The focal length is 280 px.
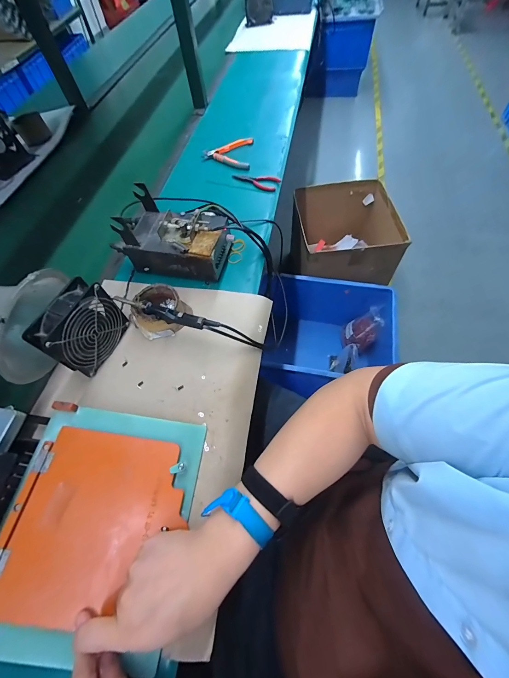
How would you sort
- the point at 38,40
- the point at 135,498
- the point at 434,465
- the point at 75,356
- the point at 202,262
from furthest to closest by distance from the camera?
the point at 38,40 > the point at 202,262 > the point at 75,356 > the point at 135,498 > the point at 434,465

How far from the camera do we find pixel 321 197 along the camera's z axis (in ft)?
4.564

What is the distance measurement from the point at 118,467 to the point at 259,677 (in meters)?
0.361

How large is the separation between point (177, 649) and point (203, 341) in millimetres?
384

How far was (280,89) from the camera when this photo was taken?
3.271 ft

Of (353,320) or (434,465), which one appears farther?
(353,320)

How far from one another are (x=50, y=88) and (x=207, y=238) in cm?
93.0

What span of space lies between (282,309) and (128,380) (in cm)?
82.2

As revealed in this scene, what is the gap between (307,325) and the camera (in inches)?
50.81

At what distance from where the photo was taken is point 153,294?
1.739ft

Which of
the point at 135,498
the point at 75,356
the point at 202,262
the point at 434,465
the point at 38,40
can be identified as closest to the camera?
the point at 434,465

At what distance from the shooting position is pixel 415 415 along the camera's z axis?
25.6 centimetres

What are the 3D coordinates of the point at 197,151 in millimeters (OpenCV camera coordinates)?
(-162, -530, 794)

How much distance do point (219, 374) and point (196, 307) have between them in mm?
149

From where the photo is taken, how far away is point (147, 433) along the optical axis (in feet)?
1.323

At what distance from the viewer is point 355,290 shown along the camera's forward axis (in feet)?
3.713

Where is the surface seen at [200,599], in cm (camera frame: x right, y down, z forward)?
(-5.1, 24.6, 26.5)

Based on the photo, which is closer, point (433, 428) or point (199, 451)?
point (433, 428)

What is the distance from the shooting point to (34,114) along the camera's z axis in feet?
2.824

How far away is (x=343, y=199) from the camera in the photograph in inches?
54.02

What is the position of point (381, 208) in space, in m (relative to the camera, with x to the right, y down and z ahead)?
(0.573, -0.587, 1.264)

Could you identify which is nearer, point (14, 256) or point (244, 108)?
point (14, 256)

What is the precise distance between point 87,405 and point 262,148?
31.67 inches
